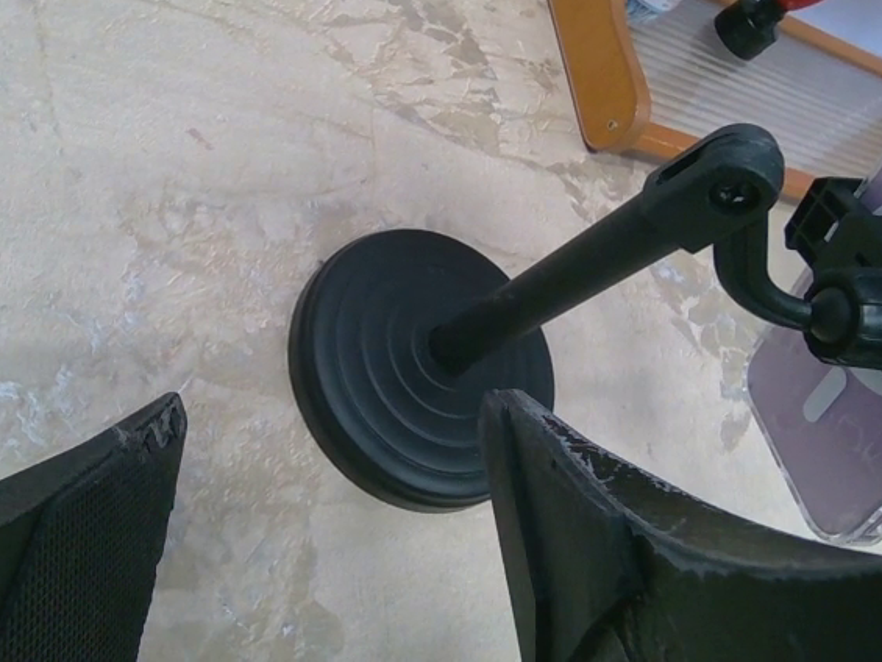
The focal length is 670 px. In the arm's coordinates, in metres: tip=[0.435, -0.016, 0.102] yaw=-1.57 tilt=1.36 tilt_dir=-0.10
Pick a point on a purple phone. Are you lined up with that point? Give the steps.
Purple phone: pixel (865, 466)
Spot straight below the gripper: (239, 489)
Error right in the image ≈ 0.153 m
Error up in the image ≈ -0.001 m
Image right, in the arm's axes = (cos(yaw), sin(yaw)) = (cos(-1.57), sin(-1.57)) = (0.001, -1.000)
Image up, in the arm's axes = (-sin(yaw), cos(yaw)) = (1.000, 0.001)
Move = error right · image right + error up · image up = 0.153 · (0.001, -1.000) + (-0.001) · (1.000, 0.001) = (-0.001, -0.153) m
Target = tip + move = (0.435, -0.016) + (-0.001, -0.153) = (0.434, -0.169) m
Distance to move = √((-0.001)² + (-0.153)²) = 0.153 m
Lined up (within 0.02 m)? 0.153 ≥ 0.02, so no
